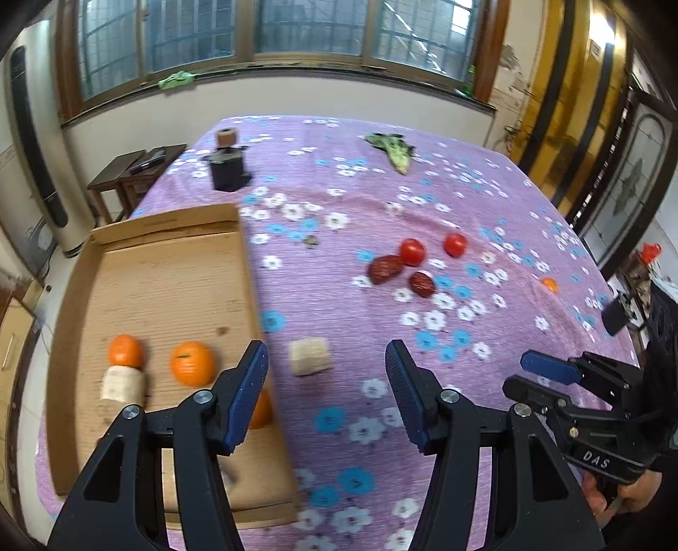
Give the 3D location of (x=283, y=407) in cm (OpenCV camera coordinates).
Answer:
(-3.3, 10.0, 18.4)

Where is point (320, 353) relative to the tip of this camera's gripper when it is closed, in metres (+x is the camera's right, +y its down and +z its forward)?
(-0.004, 0.022, 0.062)

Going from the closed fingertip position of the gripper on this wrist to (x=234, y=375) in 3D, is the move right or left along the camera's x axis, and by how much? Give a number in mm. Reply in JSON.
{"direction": "left", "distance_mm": 34}

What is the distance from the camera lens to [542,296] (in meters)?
0.27

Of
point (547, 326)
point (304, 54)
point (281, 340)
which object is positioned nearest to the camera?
point (281, 340)

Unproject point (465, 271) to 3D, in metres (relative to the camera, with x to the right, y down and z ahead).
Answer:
(0.175, -0.008, 0.295)

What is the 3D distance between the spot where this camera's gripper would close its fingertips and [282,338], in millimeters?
102

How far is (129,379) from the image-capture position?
144mm

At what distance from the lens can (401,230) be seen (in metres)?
0.32

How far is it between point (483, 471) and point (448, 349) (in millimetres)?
127

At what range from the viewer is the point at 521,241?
14.02 inches

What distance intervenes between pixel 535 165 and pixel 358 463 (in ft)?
5.47

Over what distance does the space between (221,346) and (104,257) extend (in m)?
0.21

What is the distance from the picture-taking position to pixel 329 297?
0.839 ft

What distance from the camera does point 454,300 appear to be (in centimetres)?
26.5

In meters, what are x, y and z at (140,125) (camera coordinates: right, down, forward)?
(-1.081, -0.891, 1.038)

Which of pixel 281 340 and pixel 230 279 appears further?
pixel 230 279

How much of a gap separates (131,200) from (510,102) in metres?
2.19

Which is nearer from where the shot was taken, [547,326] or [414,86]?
[547,326]

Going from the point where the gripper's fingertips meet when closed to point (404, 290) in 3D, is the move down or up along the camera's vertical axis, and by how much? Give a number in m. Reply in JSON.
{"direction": "up", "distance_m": 0.022}

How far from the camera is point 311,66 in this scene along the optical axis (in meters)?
0.96

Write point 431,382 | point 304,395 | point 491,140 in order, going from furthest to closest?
point 491,140 → point 304,395 → point 431,382

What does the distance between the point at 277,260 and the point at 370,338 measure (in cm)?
13.0

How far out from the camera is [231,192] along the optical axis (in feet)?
1.12

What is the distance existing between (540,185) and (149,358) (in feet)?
5.57

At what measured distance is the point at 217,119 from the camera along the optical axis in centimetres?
111.4

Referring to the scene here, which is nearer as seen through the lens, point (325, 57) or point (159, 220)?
point (159, 220)
